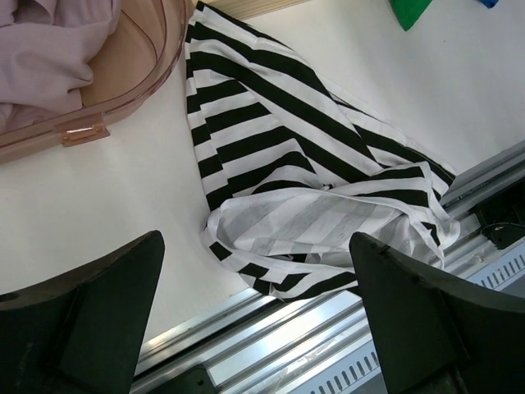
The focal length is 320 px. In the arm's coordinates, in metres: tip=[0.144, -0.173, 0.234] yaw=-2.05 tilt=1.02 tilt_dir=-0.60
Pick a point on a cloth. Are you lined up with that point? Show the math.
Cloth: pixel (303, 168)
Spot straight below the gripper: (223, 244)
Error right in the picture ≈ 0.090 m
Error up in the picture ≈ 0.089 m
Picture right, in the arm's axes = (cos(yaw), sin(yaw)) = (cos(-2.05), sin(-2.05)) = (-0.461, -0.887)
Picture up, in the arm's axes = (-sin(yaw), cos(yaw)) = (0.887, -0.461)
Move = error right * picture right + error up * picture up = 0.090 * (-0.461, -0.887) + 0.089 * (0.887, -0.461) = (0.037, -0.121) m
Target = tip + move = (0.144, -0.173) + (0.037, -0.121) = (0.181, -0.294) m
Length of the move = sqrt(0.037^2 + (-0.121)^2) = 0.127 m
Lined up (within 0.02 m)? 0.127 >= 0.02, so no
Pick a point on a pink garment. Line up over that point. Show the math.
Pink garment: pixel (50, 37)
Spot straight below the gripper: (223, 244)
Error right in the picture ≈ -0.172 m
Error up in the picture ≈ 0.189 m
Picture right, in the arm's axes = (cos(yaw), sin(yaw)) = (cos(-2.05), sin(-2.05)) = (-0.461, -0.887)
Picture up, in the arm's axes = (-sin(yaw), cos(yaw)) = (0.887, -0.461)
Move = error right * picture right + error up * picture up = -0.172 * (-0.461, -0.887) + 0.189 * (0.887, -0.461) = (0.247, 0.065) m
Target = tip + move = (0.144, -0.173) + (0.247, 0.065) = (0.391, -0.108) m
Length of the move = sqrt(0.247^2 + 0.065^2) = 0.255 m
Lined up to begin with (within 0.02 m)? 0.255 >= 0.02, so no
